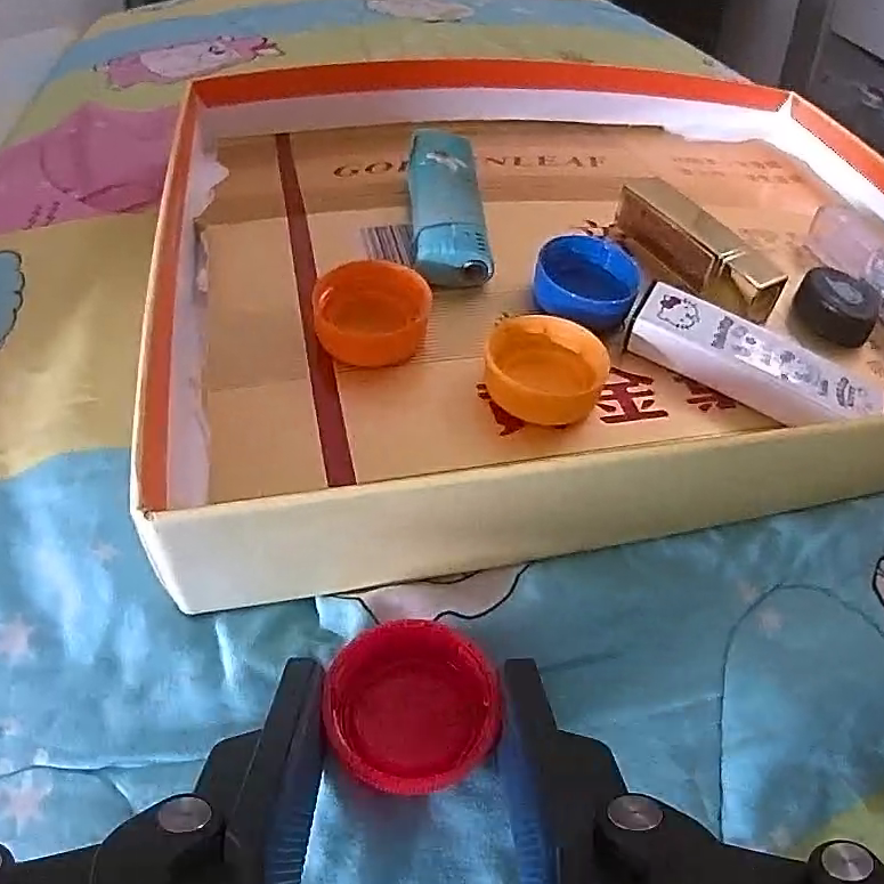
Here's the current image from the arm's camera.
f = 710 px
Would it be a mistake to say the blue cap at <584, 280> is farther from the camera than the red cap at <413, 696>?
Answer: No
To approach the blue cap at <584, 280> from the side away from the red cap at <413, 696>, do I come in from the left or right, in the camera view?
Answer: Right
Were this image turned on its side clockwise, would the blue cap at <584, 280> be shown above or below the red cap at <413, 696>?
Answer: Below
In a depth visualization where nearer surfaces are drawn brighter, which would appear brighter, the red cap at <413, 696> or the blue cap at <584, 280>?
Answer: The red cap
If a hand at the photo's centre retreats from the cardboard tray at <590, 485>, does it go right or left?
Answer: Left
